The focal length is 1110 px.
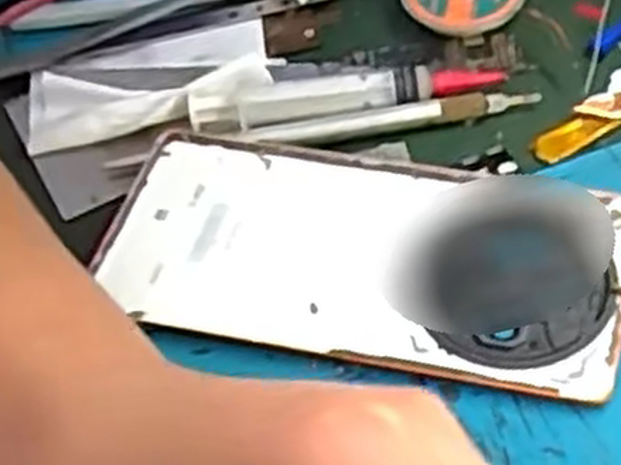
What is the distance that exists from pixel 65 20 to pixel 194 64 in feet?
0.197

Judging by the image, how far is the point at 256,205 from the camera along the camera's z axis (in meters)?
0.355

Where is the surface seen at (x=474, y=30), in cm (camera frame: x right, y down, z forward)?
(5.9, -7.3, 39.4)

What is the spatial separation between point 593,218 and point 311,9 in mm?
149

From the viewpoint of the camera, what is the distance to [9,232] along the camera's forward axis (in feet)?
0.964

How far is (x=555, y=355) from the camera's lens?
11.93 inches

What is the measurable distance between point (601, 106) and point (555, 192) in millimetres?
48

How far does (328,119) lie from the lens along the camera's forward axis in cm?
37.8

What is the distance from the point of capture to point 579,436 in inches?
11.41

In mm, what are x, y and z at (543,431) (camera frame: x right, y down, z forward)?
(63, 54, 292)

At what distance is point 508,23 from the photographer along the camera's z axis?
0.391 m

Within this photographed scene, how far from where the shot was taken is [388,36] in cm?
40.3

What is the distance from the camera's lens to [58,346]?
0.251m

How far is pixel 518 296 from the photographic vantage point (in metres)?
0.313

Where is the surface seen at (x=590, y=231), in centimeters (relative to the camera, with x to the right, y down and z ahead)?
(8.3, 0.0, 32.2)
